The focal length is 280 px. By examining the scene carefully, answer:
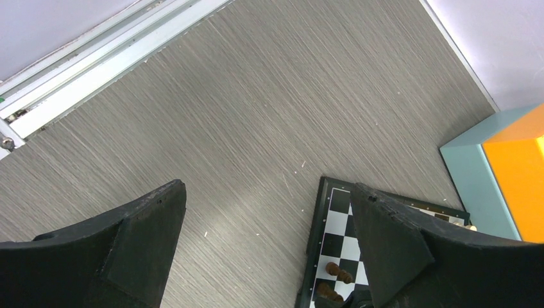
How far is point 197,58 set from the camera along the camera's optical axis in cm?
37.3

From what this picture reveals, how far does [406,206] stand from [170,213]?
10.0 centimetres

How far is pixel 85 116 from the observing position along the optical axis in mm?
330

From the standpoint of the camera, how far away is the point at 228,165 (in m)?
0.375

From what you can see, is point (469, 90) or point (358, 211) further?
point (469, 90)

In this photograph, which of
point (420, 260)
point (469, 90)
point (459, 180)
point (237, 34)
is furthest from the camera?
point (469, 90)

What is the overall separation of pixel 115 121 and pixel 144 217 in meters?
0.286

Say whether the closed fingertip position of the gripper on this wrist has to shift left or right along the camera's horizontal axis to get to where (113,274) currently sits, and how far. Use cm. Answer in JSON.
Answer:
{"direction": "left", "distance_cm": 4.5}

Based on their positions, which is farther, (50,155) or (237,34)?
(237,34)

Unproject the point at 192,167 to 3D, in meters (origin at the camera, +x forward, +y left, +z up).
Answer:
(0.361, 0.103, -0.015)

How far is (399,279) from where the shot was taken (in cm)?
9.4

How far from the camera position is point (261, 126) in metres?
0.392

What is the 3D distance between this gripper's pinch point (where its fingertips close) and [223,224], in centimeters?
23.8

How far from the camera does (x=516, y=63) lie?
1.551ft

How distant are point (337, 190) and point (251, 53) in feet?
0.764

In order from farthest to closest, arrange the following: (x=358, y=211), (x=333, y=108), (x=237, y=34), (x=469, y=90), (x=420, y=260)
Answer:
1. (x=469, y=90)
2. (x=333, y=108)
3. (x=237, y=34)
4. (x=358, y=211)
5. (x=420, y=260)

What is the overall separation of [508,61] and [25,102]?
737 mm

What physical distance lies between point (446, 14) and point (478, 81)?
5.51 inches

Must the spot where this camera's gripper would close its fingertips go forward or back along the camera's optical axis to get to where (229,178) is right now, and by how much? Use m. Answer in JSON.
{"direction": "forward", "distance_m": 0.224}

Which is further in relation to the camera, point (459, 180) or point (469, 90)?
point (469, 90)

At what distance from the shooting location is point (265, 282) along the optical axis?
1.239ft

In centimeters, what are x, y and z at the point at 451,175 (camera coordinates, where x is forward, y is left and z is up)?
(47.4, -31.1, -3.4)

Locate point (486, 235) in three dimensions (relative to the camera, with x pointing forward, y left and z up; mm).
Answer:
(77, -60, -22)

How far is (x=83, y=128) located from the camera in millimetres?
328

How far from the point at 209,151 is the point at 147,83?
11.6cm

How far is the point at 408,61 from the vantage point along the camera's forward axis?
474 millimetres

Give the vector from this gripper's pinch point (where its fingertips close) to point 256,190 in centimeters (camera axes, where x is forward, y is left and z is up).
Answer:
(23.4, 1.9, -3.0)
